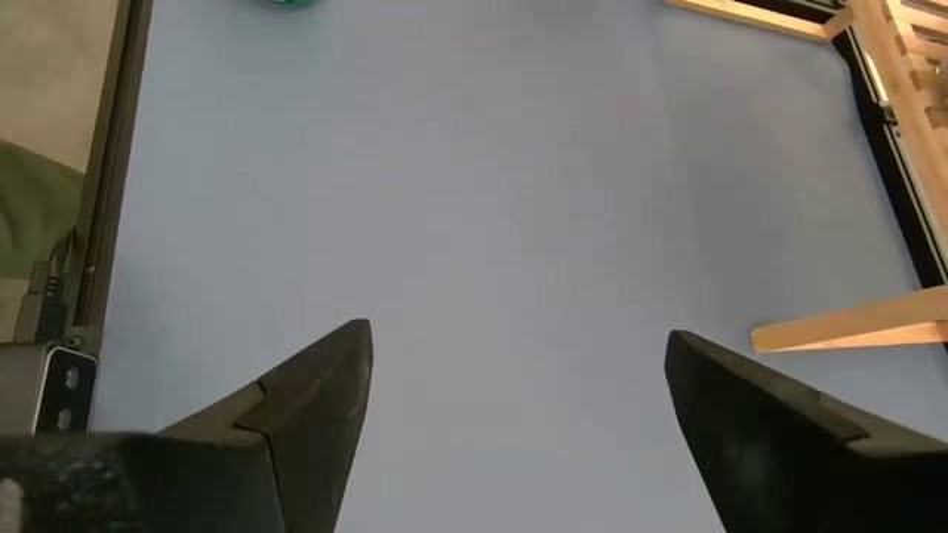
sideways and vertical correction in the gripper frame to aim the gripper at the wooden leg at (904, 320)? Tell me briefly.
You'd move 10.2in right and 3.2in down.
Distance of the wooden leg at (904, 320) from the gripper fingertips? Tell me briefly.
roughly 12.7in
